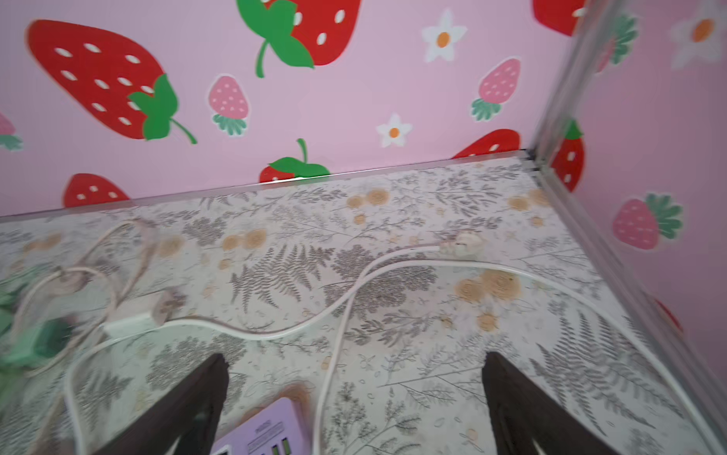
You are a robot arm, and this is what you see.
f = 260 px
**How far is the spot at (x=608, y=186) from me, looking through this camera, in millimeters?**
396

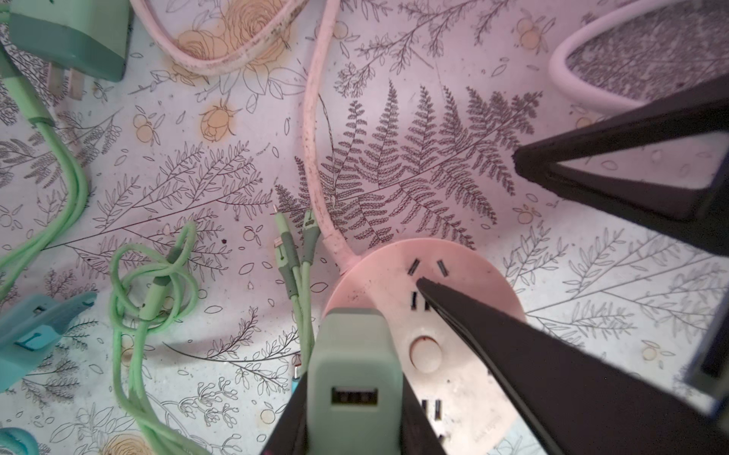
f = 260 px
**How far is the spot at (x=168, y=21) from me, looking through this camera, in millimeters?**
147

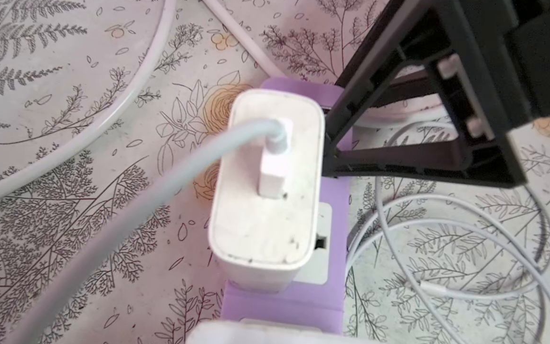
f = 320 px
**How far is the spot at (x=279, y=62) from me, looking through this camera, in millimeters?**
209

